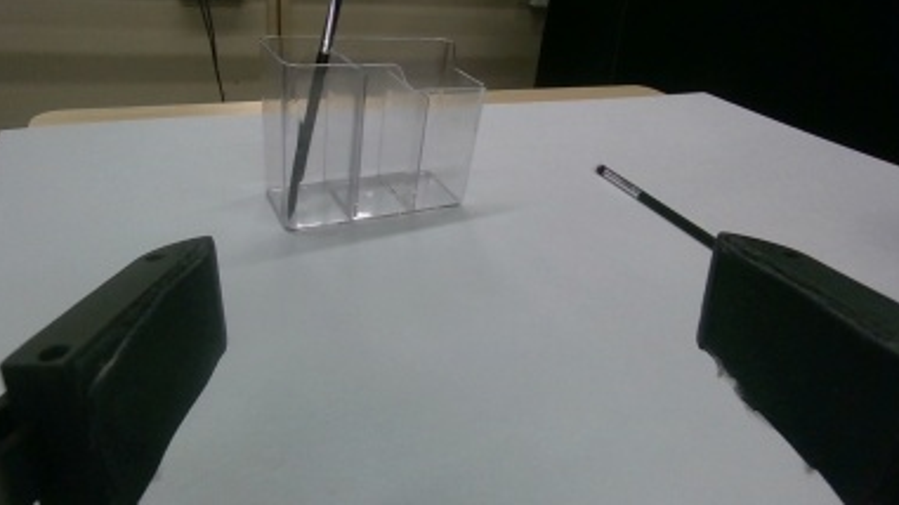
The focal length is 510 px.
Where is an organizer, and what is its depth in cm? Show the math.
Pixel: (402, 102)
Edge pixels: (265, 133), (475, 133)
Span in the image = 475 - 265 = 210 px
Actual span ≈ 13.0 cm
Distance = focal length · actual span / span in the image = 510 · 13.0 / 210 = 31.6 cm
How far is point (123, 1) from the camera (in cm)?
124.8
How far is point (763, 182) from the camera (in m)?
0.458
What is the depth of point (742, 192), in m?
0.437
